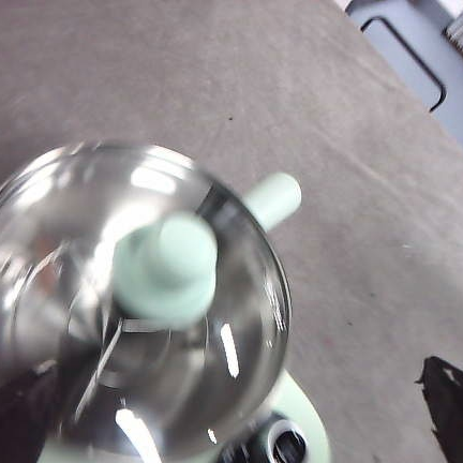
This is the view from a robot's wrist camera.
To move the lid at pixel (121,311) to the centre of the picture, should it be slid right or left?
Right

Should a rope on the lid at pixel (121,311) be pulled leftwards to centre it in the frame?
No

